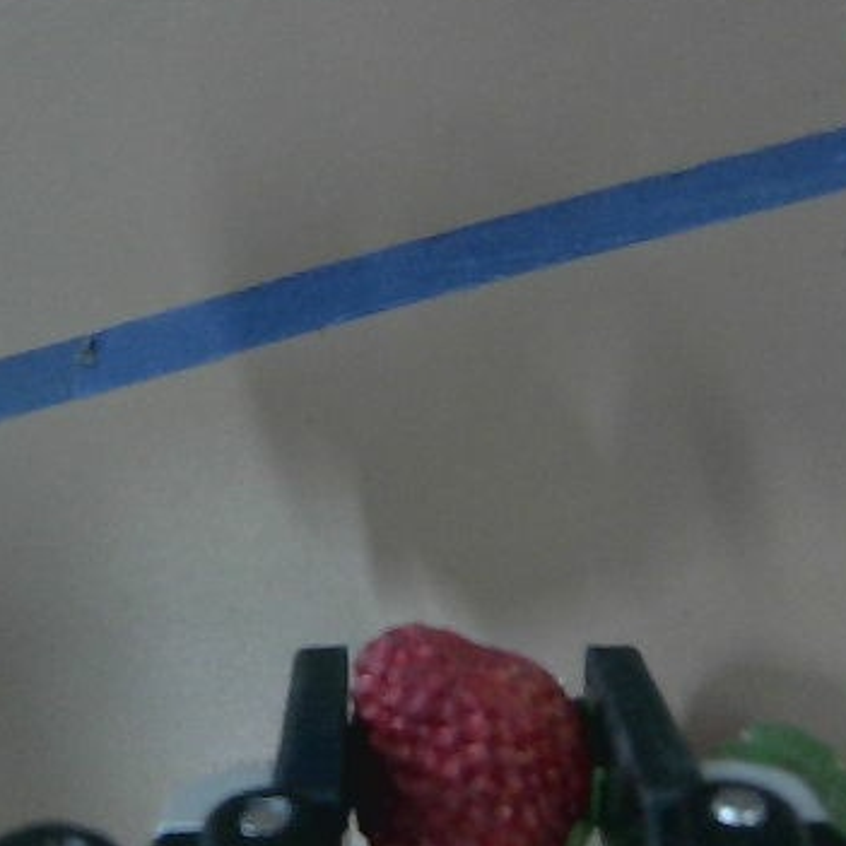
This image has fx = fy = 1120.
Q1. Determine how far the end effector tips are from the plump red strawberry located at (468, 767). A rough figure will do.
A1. Approximately 2cm

